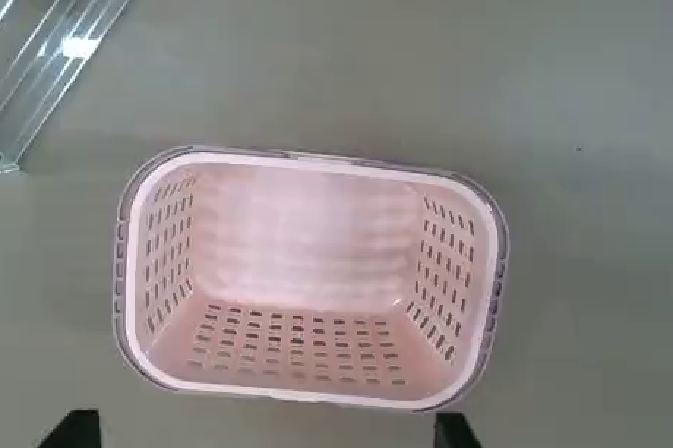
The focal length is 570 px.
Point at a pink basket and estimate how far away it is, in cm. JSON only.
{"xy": [284, 275], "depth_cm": 61.2}
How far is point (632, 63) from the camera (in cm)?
57.6
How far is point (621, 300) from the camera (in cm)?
63.1
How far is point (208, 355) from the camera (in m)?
0.506
